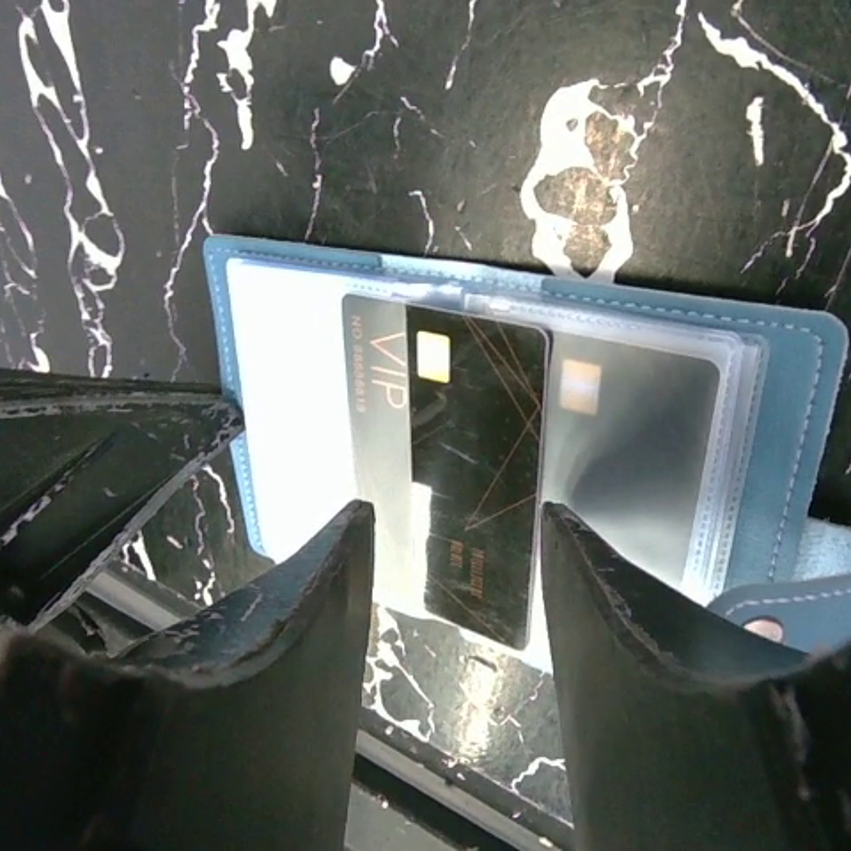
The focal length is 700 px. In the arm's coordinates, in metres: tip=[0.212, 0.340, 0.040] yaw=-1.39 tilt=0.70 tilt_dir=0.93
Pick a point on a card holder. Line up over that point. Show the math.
Card holder: pixel (809, 577)
Spot straight below the gripper: (497, 491)
Gap right in the picture ≈ 0.068 m
Gap up in the picture ≈ -0.005 m
Picture right, in the arm's axes = (cos(yaw), sin(yaw)) = (cos(-1.39), sin(-1.39)) = (0.180, -0.984)
Picture up, in the arm's axes = (-sin(yaw), cos(yaw)) = (0.984, 0.180)
Move = gap right * picture right + gap up * picture up = 0.068 * (0.180, -0.984) + (-0.005) * (0.984, 0.180) = (0.007, -0.068) m
New position = tip + move = (0.212, 0.340) + (0.007, -0.068) = (0.219, 0.272) m
Distance to move = sqrt(0.007^2 + (-0.068)^2) = 0.068 m
Lined up to begin with (within 0.02 m)? 0.068 >= 0.02, so no
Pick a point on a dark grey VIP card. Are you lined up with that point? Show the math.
Dark grey VIP card: pixel (479, 371)
Spot straight below the gripper: (497, 491)
Gap right in the picture ≈ -0.004 m
Gap up in the picture ≈ 0.029 m
Picture right, in the arm's axes = (cos(yaw), sin(yaw)) = (cos(-1.39), sin(-1.39)) = (0.180, -0.984)
Picture up, in the arm's axes = (-sin(yaw), cos(yaw)) = (0.984, 0.180)
Move = gap right * picture right + gap up * picture up = -0.004 * (0.180, -0.984) + 0.029 * (0.984, 0.180) = (0.028, 0.009) m
New position = tip + move = (0.212, 0.340) + (0.028, 0.009) = (0.240, 0.349) m
Distance to move = sqrt(0.028^2 + 0.009^2) = 0.029 m
Lined up (within 0.02 m)? 0.029 >= 0.02, so no
